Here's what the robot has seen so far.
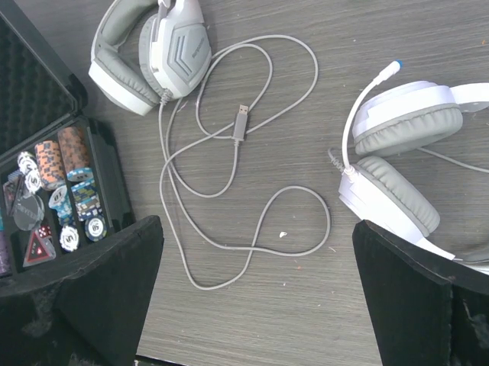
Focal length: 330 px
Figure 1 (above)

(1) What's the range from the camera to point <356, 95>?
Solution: It's about 399 millimetres away.
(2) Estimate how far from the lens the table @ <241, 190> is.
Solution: Estimated at 452 millimetres.
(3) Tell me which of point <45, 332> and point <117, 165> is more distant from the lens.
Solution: Point <117, 165>, I'd say.
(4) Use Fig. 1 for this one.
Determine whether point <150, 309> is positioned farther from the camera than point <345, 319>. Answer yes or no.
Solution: Yes.
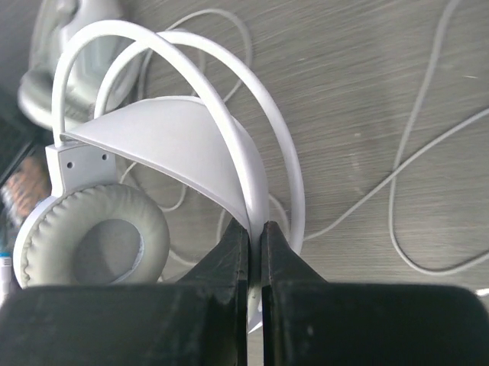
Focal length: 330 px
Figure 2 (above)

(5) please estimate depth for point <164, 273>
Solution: 451 millimetres.
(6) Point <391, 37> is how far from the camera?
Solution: It's roughly 270 millimetres from the lens.
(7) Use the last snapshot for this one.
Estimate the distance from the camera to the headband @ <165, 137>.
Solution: 141 millimetres, roughly.
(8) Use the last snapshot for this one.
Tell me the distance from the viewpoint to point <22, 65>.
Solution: 601 millimetres from the camera.
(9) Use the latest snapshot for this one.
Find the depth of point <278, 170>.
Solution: Point <278, 170> sits about 341 millimetres away.
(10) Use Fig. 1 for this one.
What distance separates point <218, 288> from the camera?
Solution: Roughly 455 millimetres from the viewpoint.
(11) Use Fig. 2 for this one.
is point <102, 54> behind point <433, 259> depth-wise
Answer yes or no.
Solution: Yes.
